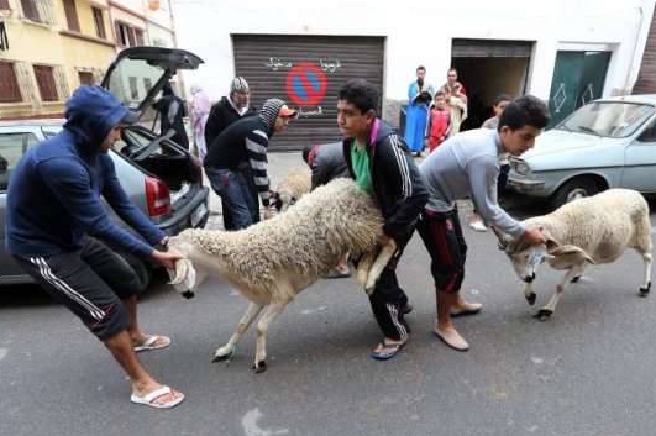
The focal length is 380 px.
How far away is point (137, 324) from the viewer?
320 centimetres

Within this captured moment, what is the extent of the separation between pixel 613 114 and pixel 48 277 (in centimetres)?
725

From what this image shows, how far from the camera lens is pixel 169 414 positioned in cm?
250

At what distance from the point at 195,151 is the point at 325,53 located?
12.7 feet

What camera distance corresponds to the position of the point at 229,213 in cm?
427

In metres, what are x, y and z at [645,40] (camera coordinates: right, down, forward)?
(8.74, -4.90, 10.13)

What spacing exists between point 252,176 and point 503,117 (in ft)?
8.43

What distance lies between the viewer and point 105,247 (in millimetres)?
2723

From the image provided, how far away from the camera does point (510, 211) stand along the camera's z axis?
19.5ft

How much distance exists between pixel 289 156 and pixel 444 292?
7279mm

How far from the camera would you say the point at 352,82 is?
7.25 feet

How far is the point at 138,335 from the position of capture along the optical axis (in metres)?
3.10

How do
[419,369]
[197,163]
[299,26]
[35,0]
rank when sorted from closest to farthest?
1. [419,369]
2. [197,163]
3. [299,26]
4. [35,0]

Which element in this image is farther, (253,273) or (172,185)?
(172,185)

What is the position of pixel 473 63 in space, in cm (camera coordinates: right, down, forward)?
(495, -524, 1271)

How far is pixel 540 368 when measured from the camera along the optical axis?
2.73m

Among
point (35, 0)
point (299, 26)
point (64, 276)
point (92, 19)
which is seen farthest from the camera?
point (92, 19)

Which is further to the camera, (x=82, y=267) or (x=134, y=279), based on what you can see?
(x=134, y=279)

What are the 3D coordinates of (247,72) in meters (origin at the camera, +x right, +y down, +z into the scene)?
(-1.91, -3.49, 9.18)

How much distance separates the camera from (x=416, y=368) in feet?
9.15

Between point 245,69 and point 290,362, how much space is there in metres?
7.95

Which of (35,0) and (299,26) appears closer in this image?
(299,26)

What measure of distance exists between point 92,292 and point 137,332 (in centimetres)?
91
